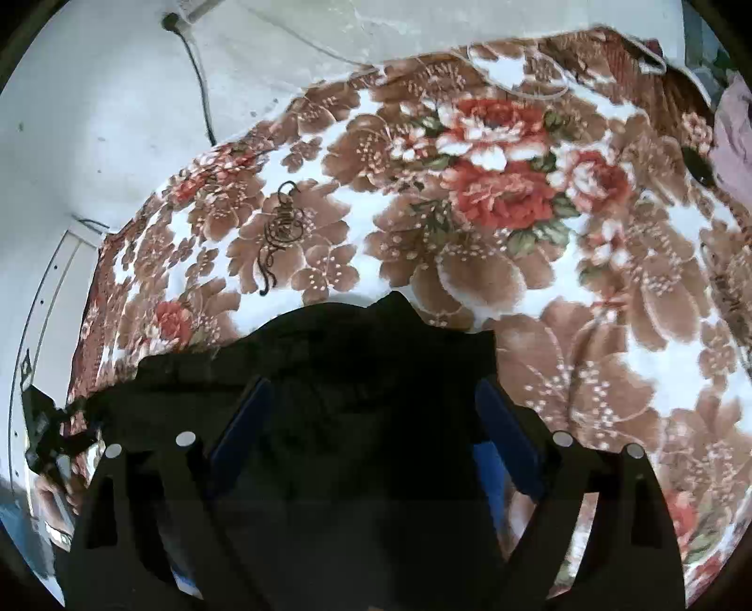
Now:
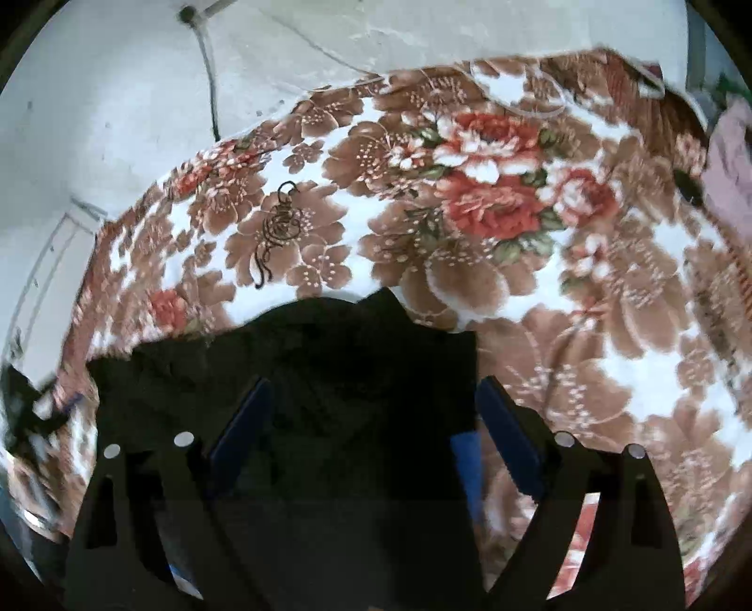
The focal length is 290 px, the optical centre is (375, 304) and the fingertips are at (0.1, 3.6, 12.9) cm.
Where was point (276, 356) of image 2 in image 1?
[283, 367]
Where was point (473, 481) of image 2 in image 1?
[497, 490]
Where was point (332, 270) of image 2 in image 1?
[338, 272]
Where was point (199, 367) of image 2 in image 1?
[204, 377]
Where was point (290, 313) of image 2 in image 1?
[295, 318]
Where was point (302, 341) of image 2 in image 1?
[309, 349]
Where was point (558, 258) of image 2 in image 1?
[574, 247]
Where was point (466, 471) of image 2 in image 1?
[489, 479]
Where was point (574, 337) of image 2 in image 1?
[595, 330]
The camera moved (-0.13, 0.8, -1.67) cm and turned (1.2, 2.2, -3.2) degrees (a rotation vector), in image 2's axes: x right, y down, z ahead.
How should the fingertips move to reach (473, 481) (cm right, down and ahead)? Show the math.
In image 1: (497, 490)
Lens distortion: too large to triangulate
Estimated depth ≈ 18.3 cm
Right of the camera ≈ 7.5 cm
Down from the camera ≈ 13.7 cm
From the fingertips = (right, down, depth) - fingertips = (7.5, 13.7, 18.3) - (0.1, 3.6, 12.9) = (7.4, 10.1, 5.4) cm
If I closed now, would that point be between the fingertips? no
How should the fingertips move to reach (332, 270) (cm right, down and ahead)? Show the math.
In image 1: (338, 272)
Lens distortion: small
Without the rotation = (338, 272) rotated by (-1.2, -2.2, 3.2) degrees = (328, 276)
Disparity in y = 276 - 270 = 6 px, too small to triangulate
Estimated depth ≈ 34.4 cm
Right of the camera = (x - centre x) * depth / focal length = (332 - 375) * 34.4 / 290 = -5.1 cm
Down from the camera = (y - centre y) * depth / focal length = (270 - 304) * 34.4 / 290 = -4.0 cm
From the fingertips = (right, down, depth) - fingertips = (-5.1, -4.0, 34.4) - (0.1, 3.6, 12.9) = (-5.2, -7.6, 21.5) cm
If I closed now, would that point be between the fingertips? no
